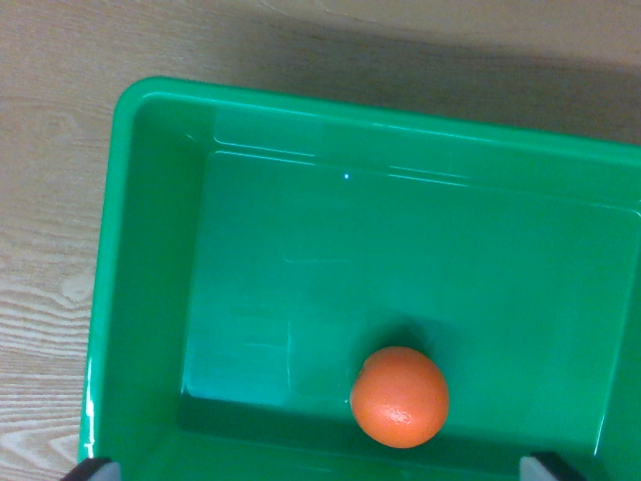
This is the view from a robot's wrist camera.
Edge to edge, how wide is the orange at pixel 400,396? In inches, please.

2.7

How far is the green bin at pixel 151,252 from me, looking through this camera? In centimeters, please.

39.2

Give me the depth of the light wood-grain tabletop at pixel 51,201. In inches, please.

18.4

